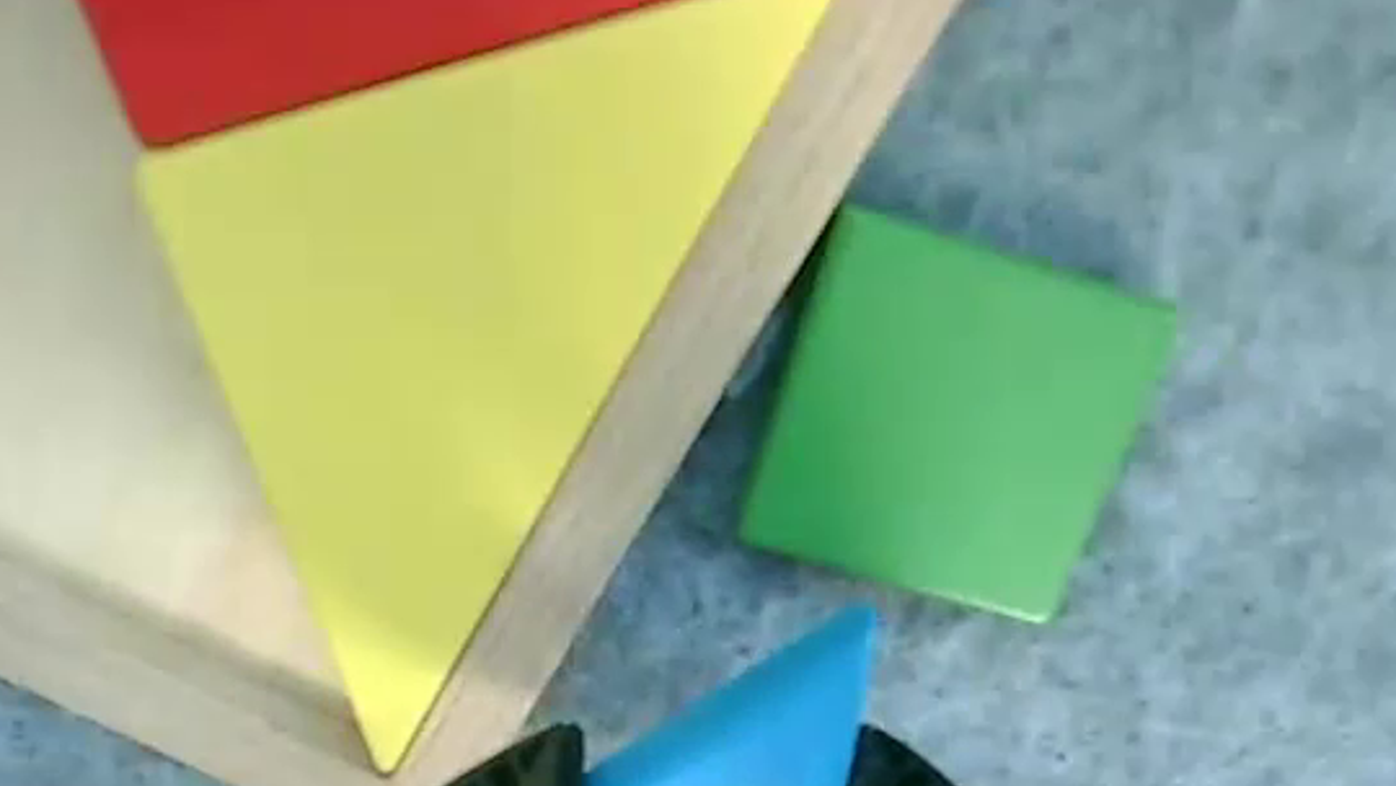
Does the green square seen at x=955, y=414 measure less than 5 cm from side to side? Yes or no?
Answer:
yes
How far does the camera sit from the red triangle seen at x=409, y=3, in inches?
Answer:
The red triangle seen at x=409, y=3 sits about 4.1 in away.
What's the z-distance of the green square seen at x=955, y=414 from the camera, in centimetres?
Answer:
Somewhere near 11.8 cm.
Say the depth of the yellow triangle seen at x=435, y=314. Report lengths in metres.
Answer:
Maybe 0.115 m.
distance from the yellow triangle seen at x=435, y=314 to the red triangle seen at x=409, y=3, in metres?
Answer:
It comes to 0.028 m.
